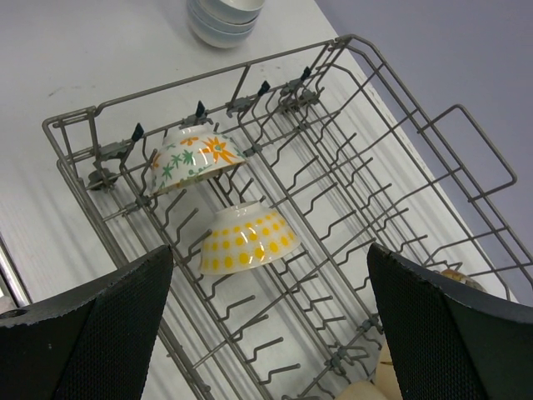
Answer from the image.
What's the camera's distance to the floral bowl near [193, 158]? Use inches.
Roughly 12.9 inches
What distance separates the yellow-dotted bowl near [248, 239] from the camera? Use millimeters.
Roughly 330 millimeters
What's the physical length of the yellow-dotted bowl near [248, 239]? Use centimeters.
Roughly 9.9 centimeters
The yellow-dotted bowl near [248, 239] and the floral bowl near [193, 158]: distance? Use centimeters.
Roughly 9.8 centimeters
